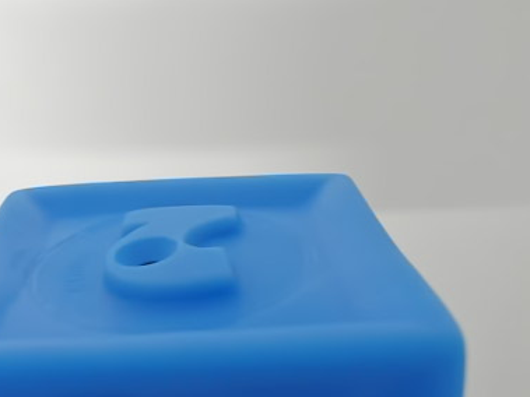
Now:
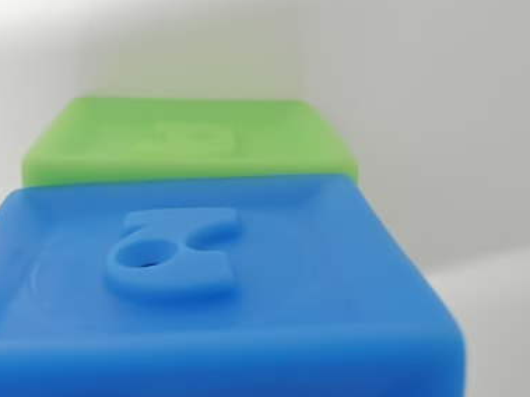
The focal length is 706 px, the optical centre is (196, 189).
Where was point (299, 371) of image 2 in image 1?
moved
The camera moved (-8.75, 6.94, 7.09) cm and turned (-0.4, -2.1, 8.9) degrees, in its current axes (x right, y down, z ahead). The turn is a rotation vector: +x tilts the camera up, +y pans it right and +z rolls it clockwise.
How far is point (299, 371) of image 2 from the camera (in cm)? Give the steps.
Same point in image 1: it moved, so can't triangulate
Depth by eye ~ 7.2 cm
